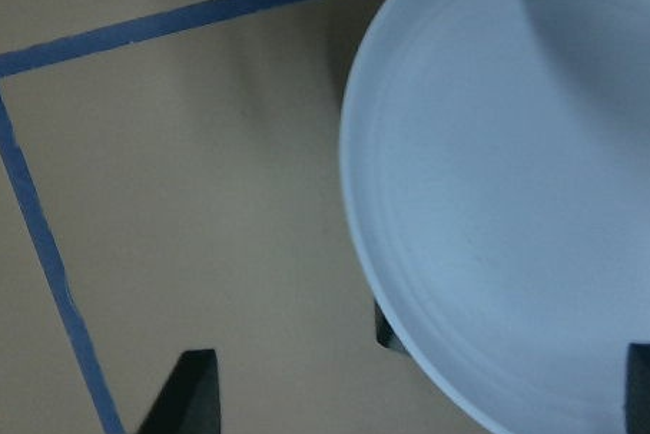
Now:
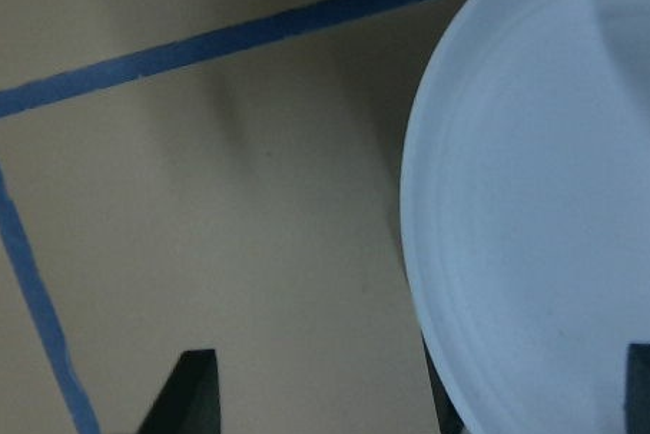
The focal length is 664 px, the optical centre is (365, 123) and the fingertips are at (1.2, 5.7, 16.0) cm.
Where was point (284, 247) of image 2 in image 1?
[256, 195]
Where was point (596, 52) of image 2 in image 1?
[521, 28]
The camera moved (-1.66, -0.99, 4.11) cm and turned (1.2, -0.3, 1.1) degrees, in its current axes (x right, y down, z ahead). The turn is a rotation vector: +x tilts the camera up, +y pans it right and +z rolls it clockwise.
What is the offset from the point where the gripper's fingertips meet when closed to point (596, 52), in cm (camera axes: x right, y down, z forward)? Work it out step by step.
In image 1: (521, 28)
Lens distortion: small
With the camera's turn undone = (521, 28) rotated by (-1.2, 0.3, -1.1) degrees = (523, 39)
Disparity in x = 523 - 596 = -73 px
Pixels from centre = 523 - 365 = 158 px
Depth = (focal length * move right - pixels from centre * move ahead) / disparity = (664 * (-1.66) - 158 * 4.11) / (-73) = (-1102.24 - 649.38) / (-73) = -1751.62 / (-73) = 24.0 cm
Right of the camera = (x - centre x) * depth / focal length = (596 - 365) * 24.0 / 664 = 8.3 cm
Down from the camera = (y - centre y) * depth / focal length = (52 - 123) * 24.0 / 664 = -2.6 cm
From the fingertips = (right, down, depth) - fingertips = (8.3, -2.6, 24.0) - (1.2, 5.7, 16.0) = (7.1, -8.3, 8.0) cm
Is that point where the fingertips would close? no
